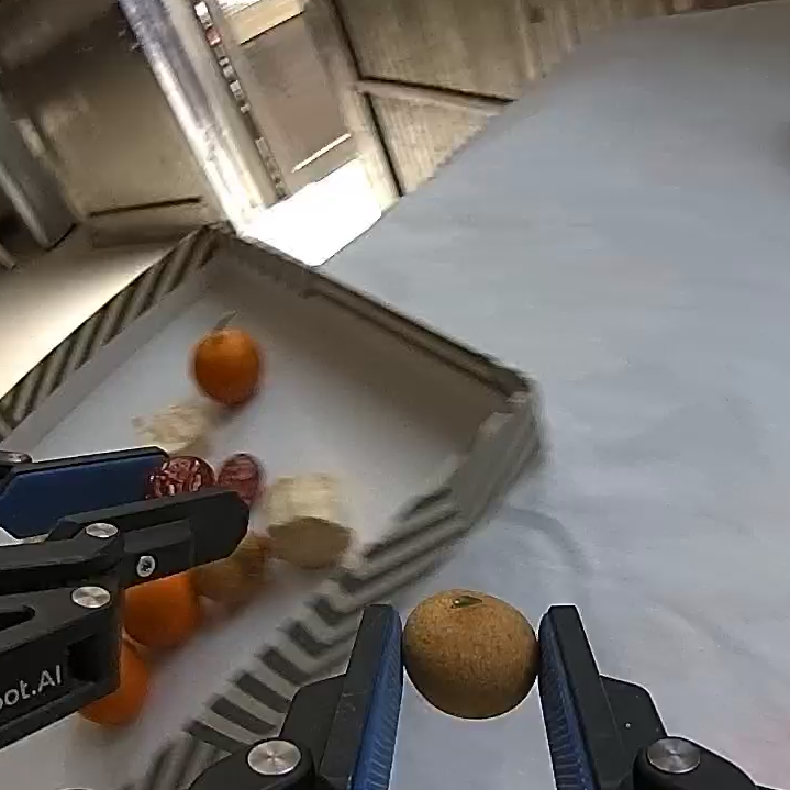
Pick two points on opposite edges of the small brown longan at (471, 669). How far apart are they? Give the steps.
Real size ≈ 2.3 cm
Endpoints: (471, 591), (471, 720)
Size in the image = 720 - 591 = 129 px
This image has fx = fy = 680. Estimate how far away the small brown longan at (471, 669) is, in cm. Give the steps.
Distance = focal length · real size / size in the image = 680 · 2.3 / 129 = 12.1 cm
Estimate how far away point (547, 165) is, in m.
0.348
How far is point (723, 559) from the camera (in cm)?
19.8
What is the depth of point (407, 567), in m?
0.206
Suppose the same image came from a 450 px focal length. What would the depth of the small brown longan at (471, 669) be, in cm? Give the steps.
Distance = focal length · real size / size in the image = 450 · 2.3 / 129 = 8.0 cm
